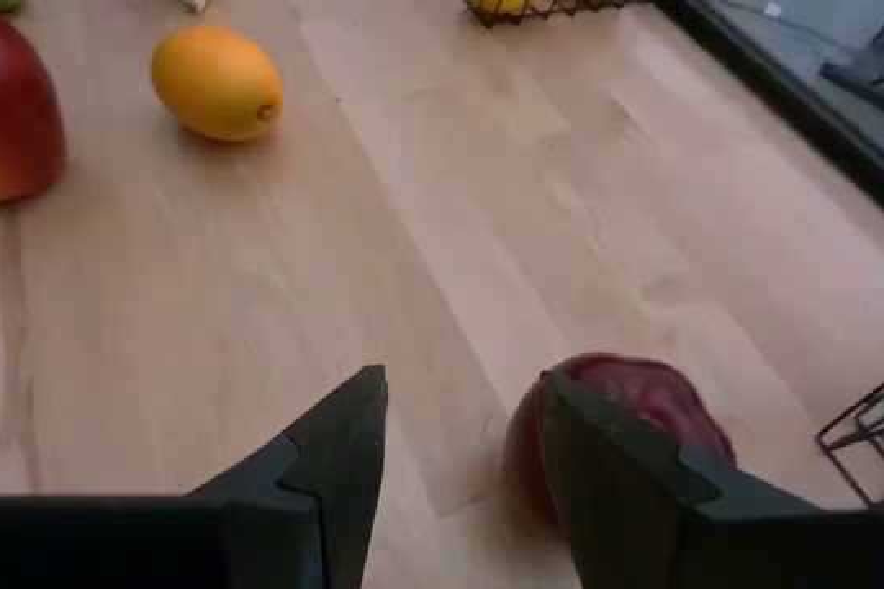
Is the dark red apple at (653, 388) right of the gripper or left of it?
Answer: right
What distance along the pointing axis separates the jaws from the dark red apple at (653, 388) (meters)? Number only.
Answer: 0.053
